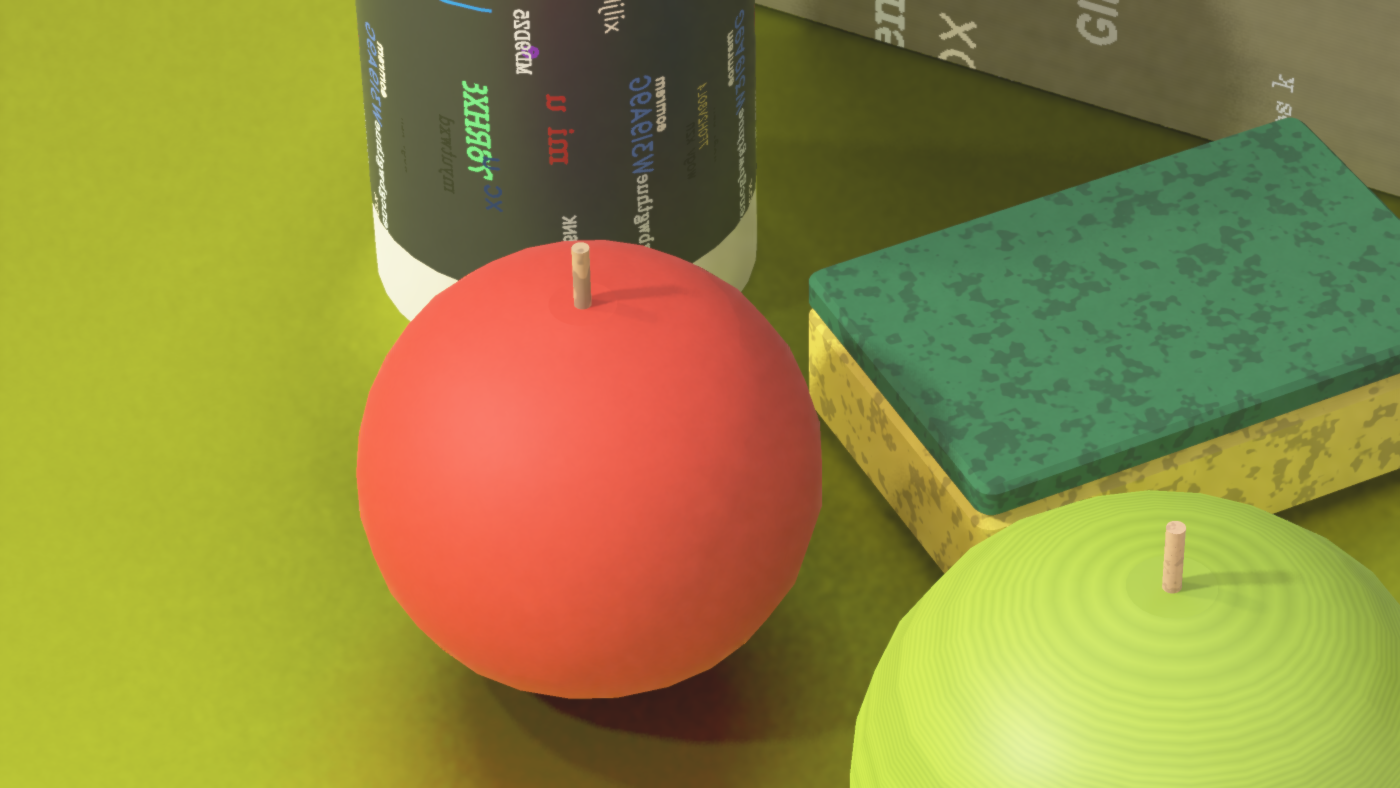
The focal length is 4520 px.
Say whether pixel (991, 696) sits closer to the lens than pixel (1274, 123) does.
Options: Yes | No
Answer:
Yes
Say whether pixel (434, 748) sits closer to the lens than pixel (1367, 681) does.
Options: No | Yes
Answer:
No
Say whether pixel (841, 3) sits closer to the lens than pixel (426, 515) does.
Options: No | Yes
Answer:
No
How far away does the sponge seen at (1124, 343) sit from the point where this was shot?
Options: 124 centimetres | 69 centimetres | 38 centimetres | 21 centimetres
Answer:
69 centimetres
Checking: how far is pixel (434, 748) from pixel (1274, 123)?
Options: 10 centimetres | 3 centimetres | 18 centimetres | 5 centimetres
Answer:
18 centimetres
